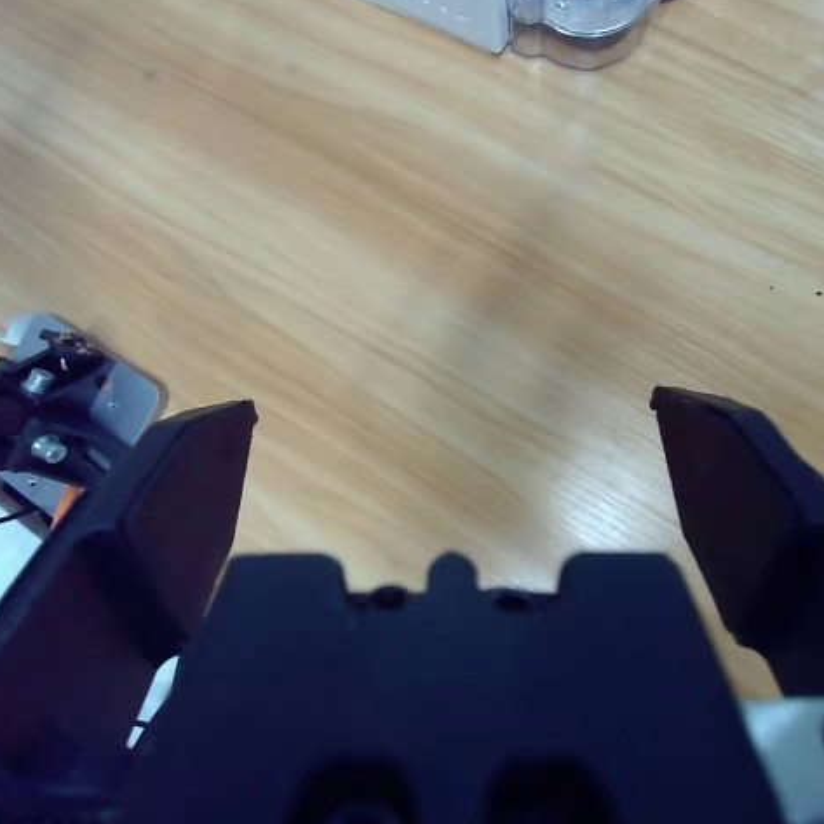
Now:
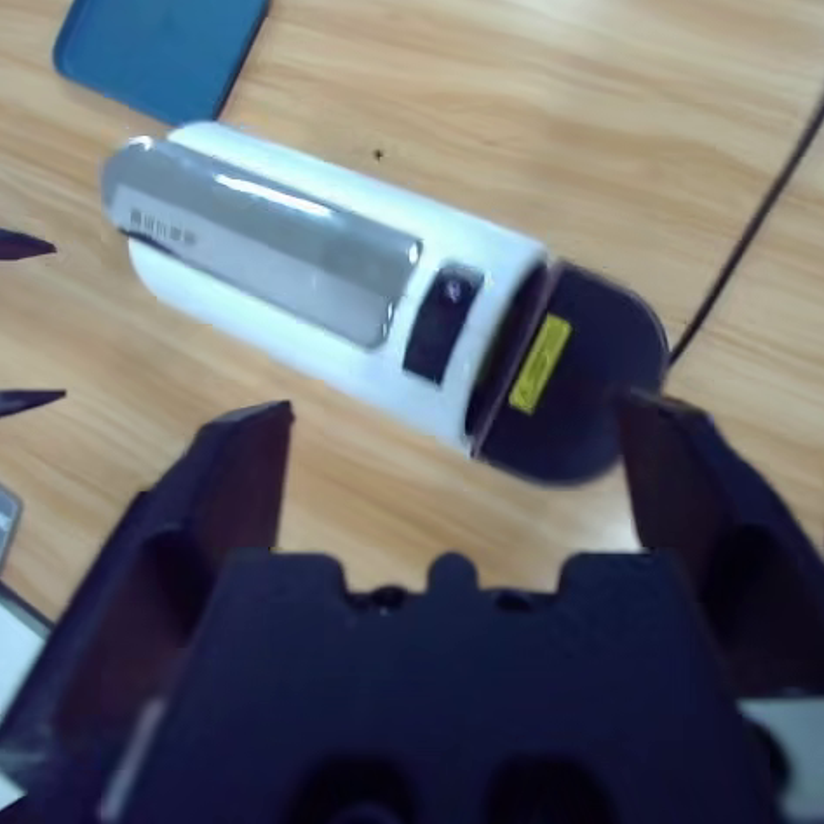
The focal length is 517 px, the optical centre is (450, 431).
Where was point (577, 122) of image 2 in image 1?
out of view
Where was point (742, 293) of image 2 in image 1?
out of view
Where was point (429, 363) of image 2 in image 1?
out of view
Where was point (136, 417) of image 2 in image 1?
out of view
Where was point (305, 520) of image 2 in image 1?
[199, 169]
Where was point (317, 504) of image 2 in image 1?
[219, 146]
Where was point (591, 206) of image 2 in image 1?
out of view
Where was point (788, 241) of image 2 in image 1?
out of view
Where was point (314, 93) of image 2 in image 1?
out of view
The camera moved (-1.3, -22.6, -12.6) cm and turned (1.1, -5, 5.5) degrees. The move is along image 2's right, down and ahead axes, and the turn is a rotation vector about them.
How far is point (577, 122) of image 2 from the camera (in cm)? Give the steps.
Same point in image 1: out of view, so can't triangulate
Estimated depth ≈ 41.1 cm
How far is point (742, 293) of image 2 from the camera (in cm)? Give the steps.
Same point in image 1: out of view, so can't triangulate
Estimated depth ≈ 37.9 cm
